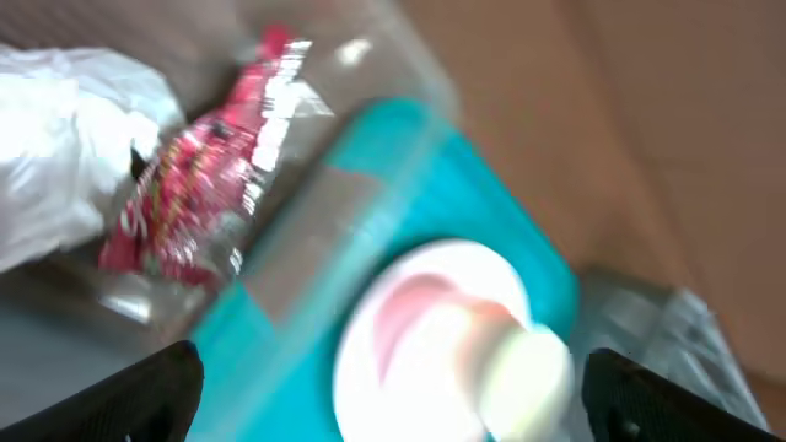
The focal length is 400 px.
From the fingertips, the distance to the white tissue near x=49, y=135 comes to 0.155 m.
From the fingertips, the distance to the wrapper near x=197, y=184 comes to 0.148 m.
